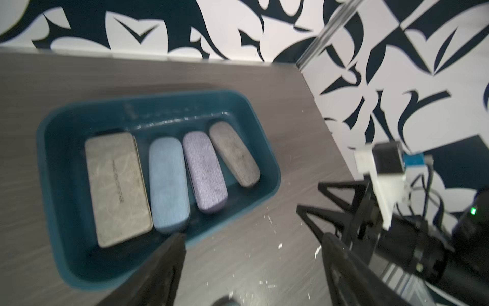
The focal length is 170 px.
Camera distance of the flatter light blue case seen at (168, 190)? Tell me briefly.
Estimated at 11.2 inches.

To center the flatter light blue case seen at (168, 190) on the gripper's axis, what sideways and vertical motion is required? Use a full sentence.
The gripper should go 5.2 inches to the left and 3.9 inches down.

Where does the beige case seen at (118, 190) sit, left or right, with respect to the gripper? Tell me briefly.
Pretty sure it's left.

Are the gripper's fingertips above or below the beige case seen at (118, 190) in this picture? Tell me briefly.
In the picture, the gripper's fingertips are below the beige case seen at (118, 190).

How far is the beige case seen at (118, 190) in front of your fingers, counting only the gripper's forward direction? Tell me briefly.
Roughly 5.4 inches ahead of the tips.

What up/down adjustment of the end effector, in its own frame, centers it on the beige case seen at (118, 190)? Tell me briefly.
You'd move 3.1 inches down.

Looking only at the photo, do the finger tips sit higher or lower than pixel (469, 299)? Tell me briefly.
In the photo, the finger tips appear higher than pixel (469, 299).

